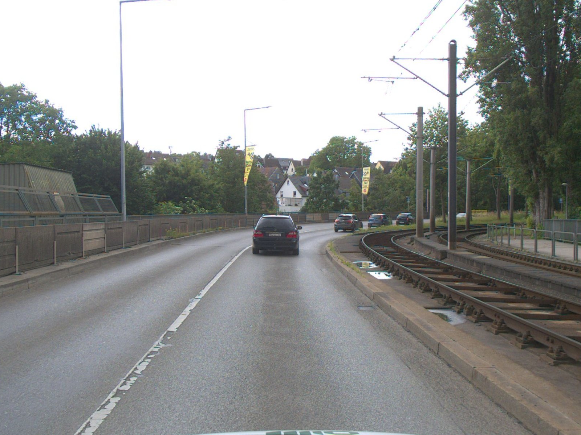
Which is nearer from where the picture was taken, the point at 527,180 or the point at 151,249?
the point at 151,249

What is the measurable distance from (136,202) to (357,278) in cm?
3858

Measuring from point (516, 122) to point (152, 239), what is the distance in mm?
26641

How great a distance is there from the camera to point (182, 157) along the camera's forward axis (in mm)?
57418

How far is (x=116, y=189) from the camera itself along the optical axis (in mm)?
47405

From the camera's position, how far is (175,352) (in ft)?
21.7

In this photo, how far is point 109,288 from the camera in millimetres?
11766

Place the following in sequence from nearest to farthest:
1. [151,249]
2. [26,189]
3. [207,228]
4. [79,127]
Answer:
1. [26,189]
2. [151,249]
3. [207,228]
4. [79,127]

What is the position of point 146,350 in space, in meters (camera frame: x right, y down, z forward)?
(-1.60, 1.41, 6.50)

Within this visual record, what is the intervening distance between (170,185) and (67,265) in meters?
41.4

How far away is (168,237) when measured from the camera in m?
26.5

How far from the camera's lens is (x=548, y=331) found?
24.0 ft

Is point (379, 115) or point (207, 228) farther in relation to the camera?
point (207, 228)

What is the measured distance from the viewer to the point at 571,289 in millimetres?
10478

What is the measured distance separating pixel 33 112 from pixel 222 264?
37.7 meters

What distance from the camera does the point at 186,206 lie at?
53.2 m

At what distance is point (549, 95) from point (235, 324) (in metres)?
39.8

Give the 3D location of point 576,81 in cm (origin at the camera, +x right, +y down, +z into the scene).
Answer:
(2106, -959, 4349)

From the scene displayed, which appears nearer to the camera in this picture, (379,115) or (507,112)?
(379,115)

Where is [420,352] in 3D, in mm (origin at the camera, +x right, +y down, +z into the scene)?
(1468, 1463, 6664)

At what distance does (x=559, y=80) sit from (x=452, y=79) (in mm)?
24985

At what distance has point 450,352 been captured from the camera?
6470mm

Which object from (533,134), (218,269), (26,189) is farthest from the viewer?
(533,134)
